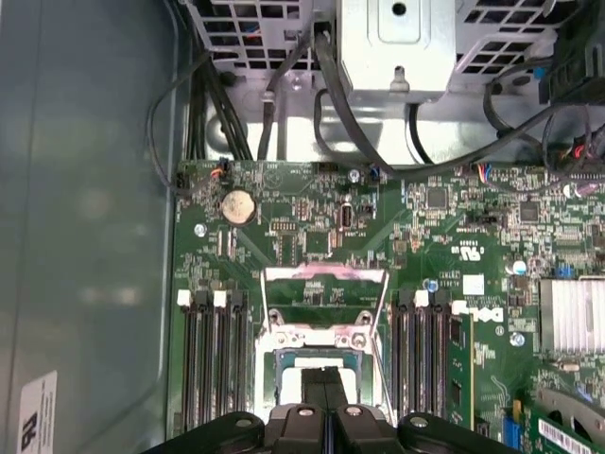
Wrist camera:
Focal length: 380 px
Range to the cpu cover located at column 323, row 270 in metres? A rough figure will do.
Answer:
0.23 meters.
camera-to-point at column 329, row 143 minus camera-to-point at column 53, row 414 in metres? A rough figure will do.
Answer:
0.13 meters.
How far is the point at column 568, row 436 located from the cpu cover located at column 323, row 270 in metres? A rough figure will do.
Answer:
0.14 meters.
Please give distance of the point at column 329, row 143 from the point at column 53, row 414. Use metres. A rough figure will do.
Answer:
0.20 meters.
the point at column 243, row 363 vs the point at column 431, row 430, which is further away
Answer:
The point at column 243, row 363.
